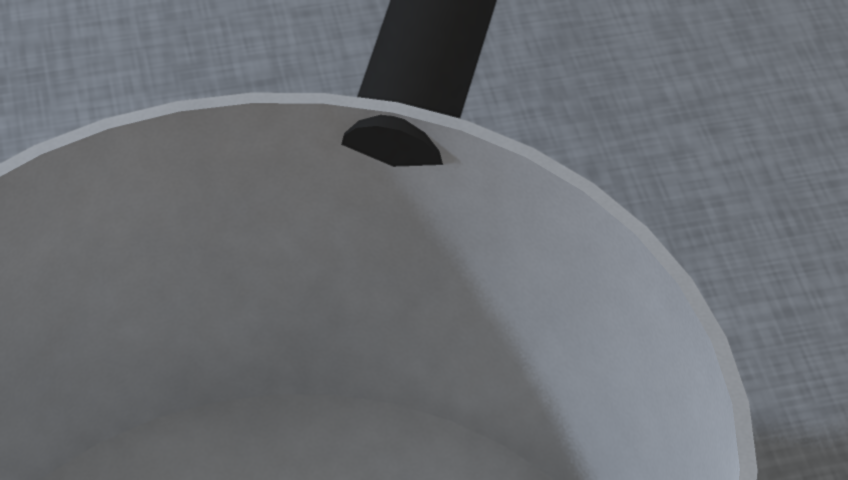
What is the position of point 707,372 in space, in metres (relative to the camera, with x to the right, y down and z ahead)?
(0.052, 0.024, 0.389)

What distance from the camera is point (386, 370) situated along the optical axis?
18.94 inches

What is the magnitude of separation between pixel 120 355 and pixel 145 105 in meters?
0.112

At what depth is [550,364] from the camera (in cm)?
45.0

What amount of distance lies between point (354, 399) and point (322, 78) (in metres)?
0.111

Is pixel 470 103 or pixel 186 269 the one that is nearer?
pixel 186 269

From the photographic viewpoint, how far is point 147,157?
429 mm

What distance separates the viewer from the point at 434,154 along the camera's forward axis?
426mm

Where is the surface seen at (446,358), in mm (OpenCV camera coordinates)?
(5, 26, 471)

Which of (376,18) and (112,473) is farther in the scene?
(376,18)

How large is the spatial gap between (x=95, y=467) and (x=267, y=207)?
0.252 feet

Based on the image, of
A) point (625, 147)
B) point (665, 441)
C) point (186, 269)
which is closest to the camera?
point (665, 441)

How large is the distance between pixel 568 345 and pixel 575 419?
2.1 centimetres

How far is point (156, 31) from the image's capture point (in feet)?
1.899

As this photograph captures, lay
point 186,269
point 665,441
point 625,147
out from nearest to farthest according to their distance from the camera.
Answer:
point 665,441 < point 186,269 < point 625,147

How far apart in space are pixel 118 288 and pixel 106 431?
4.4 centimetres

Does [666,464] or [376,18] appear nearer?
[666,464]

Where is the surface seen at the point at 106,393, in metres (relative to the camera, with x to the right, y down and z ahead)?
(-0.070, 0.034, 0.472)

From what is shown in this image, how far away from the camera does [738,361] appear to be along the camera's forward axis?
50.3 centimetres

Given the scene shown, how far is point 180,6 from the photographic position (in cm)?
58.6

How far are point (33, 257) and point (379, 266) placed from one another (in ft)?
0.243

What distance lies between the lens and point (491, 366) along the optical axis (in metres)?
0.465

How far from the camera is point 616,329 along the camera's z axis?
0.423m
